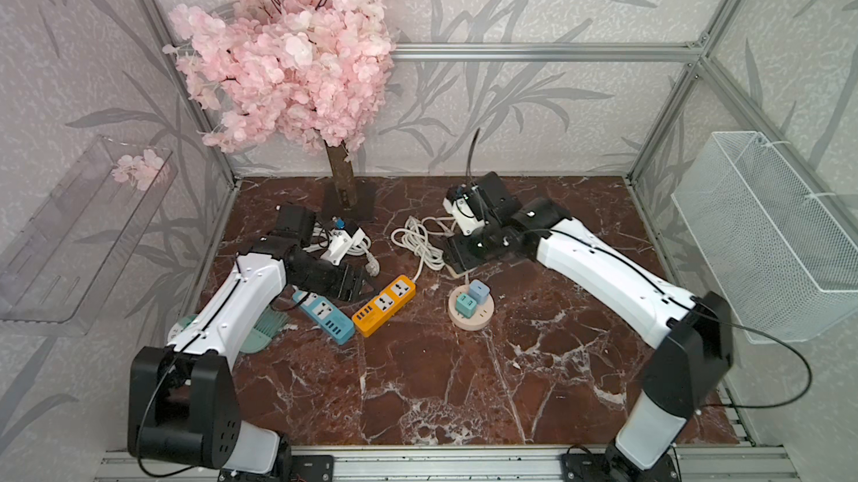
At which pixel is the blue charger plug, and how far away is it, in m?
(478, 292), 0.922 m
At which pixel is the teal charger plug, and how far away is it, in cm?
(464, 306), 89.4 cm
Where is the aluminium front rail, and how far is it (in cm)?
(366, 477), 76.5 cm
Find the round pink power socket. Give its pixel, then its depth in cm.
(483, 314), 92.8 cm
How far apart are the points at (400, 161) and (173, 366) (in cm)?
87.1
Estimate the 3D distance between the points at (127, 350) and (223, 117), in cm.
51.4
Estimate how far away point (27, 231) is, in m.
0.62
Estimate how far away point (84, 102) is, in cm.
73.4
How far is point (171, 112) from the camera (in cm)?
99.4
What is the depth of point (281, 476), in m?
0.67
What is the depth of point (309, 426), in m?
0.81
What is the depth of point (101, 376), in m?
0.77
